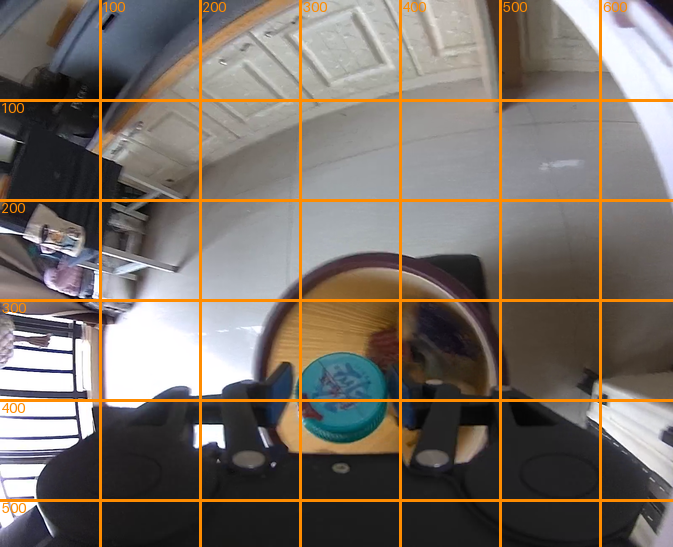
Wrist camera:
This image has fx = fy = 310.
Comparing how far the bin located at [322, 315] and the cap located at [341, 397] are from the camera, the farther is the bin.
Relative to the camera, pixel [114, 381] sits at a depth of 142.8 cm.
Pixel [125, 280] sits 132.8 cm from the camera.
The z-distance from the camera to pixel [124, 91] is 77.1 cm.
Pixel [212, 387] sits 102.6 cm from the camera.
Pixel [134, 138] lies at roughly 91.3 cm from the camera.
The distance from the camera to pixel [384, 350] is 44.7 cm.
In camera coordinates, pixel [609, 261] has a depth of 54.2 cm.
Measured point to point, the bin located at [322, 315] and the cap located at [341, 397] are 22.7 cm apart.
